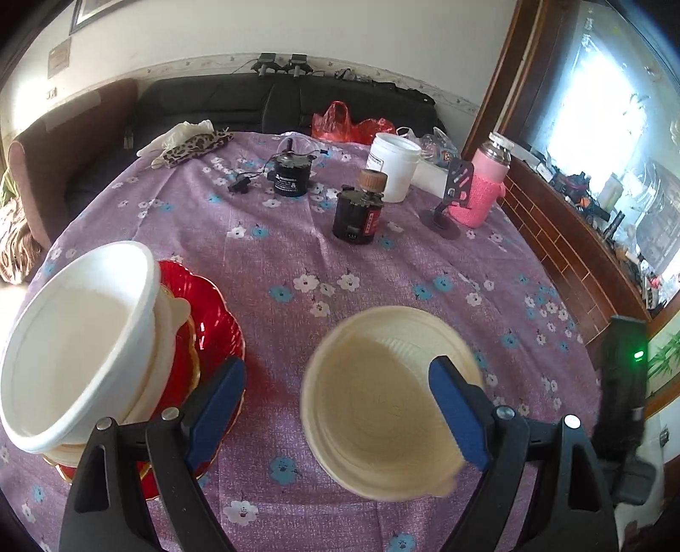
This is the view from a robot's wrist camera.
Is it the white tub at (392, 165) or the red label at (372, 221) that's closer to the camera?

Going with the red label.

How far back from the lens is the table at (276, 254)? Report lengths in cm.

Around 29.7 cm.

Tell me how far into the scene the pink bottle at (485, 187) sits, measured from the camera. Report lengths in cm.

Around 37.8 cm.

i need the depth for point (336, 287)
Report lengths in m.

Roughly 0.285 m.

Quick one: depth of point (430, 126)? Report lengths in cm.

Point (430, 126) sits about 124.0 cm away.

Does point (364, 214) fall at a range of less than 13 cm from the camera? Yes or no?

no

